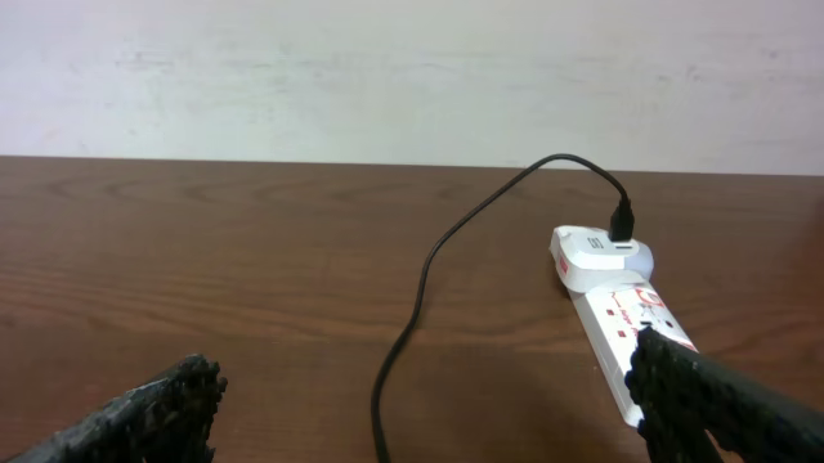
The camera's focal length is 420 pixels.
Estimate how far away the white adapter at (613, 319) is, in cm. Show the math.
Actual span ≈ 6.6 cm
Endpoints: (585, 332), (659, 298)
Span in the image = √((659 − 585)² + (332 − 298)²) = 81 px
Distance = focal length × actual span ÷ span in the image = 420 × 6.6 ÷ 81 = 34.2 cm
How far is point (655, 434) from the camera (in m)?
0.085
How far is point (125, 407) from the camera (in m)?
0.073
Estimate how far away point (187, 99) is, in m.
0.597
